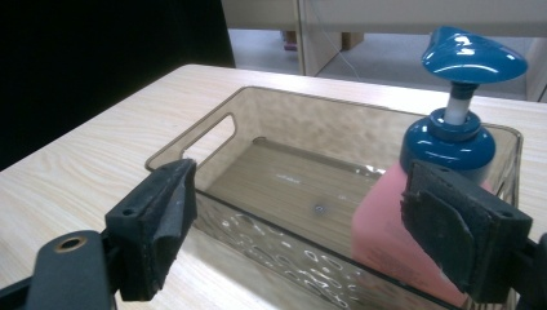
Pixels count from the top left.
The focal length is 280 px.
In this image, which is closer: point (50,27) or point (288,66)? Answer in a sentence.
Answer: Point (50,27) is closer to the camera.
quick q: point (345,172) farther from cam than the pink soap bottle?
Answer: yes
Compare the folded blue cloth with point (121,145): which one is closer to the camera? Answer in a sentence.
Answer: I'd need a view that shows the folded blue cloth, and this one doesn't.
